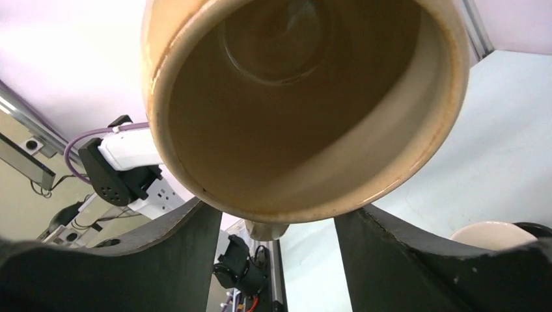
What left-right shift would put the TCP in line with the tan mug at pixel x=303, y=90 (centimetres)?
1.2 cm right, more or less.
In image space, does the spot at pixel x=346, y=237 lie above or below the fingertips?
In the camera image, the spot at pixel x=346, y=237 is below the fingertips.
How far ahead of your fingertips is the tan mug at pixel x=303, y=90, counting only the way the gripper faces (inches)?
Approximately 1.0 in.
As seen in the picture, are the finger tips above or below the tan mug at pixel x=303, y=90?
The finger tips appear below the tan mug at pixel x=303, y=90 in the picture.
